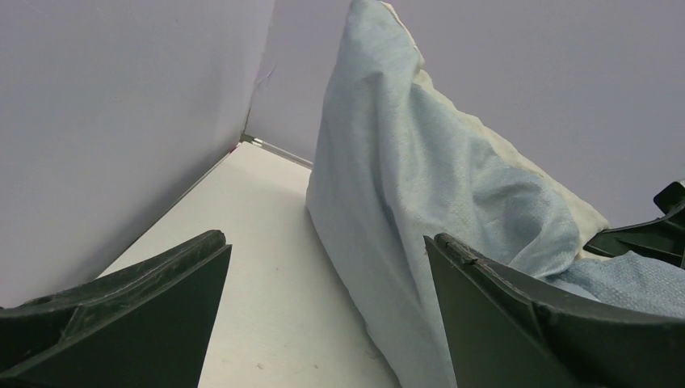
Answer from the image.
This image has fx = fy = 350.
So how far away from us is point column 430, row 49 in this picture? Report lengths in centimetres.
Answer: 63.8 centimetres.
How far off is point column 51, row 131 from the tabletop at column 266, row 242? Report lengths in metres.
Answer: 0.326 metres.
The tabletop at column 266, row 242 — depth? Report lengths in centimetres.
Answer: 56.9 centimetres.
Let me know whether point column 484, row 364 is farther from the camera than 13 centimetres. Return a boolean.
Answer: False
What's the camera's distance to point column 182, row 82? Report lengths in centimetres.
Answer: 46.6 centimetres.
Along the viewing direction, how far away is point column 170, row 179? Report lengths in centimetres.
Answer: 55.5 centimetres.
